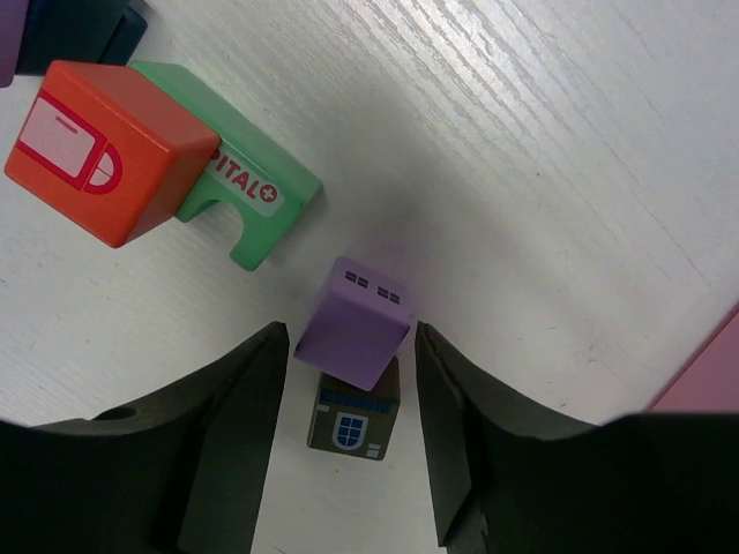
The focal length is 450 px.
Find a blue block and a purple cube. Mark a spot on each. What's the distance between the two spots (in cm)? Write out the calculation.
Blue block: pixel (132, 28), depth ≈ 13.3 cm
Purple cube: pixel (358, 328), depth ≈ 14.5 cm
Gap across the image ≈ 11.2 cm
Depth gap = 14.5 − 13.3 = 1.2 cm
Distance = √(gap across the image² + depth gap²) = √(11.2² + 1.2²) = 11.3 cm
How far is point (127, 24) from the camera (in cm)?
13.0
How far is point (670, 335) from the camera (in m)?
0.17
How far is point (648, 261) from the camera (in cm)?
16.2
